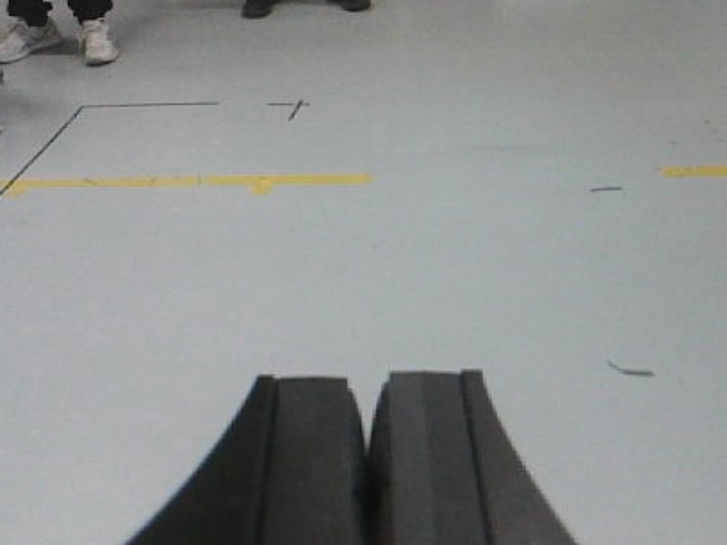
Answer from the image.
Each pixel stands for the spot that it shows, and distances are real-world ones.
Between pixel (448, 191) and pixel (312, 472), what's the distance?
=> Approximately 6.3 ft
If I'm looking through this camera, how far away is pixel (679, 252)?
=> Approximately 5.7 ft
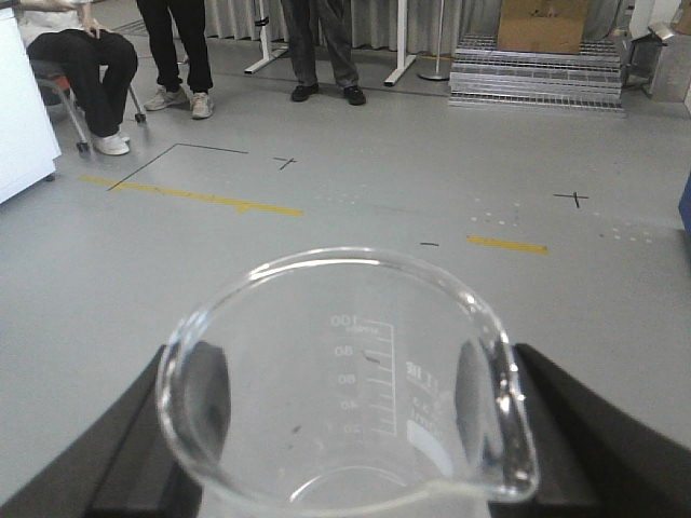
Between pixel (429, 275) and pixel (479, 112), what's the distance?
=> Approximately 10.4 ft
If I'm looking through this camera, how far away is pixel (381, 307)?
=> Approximately 0.5 ft
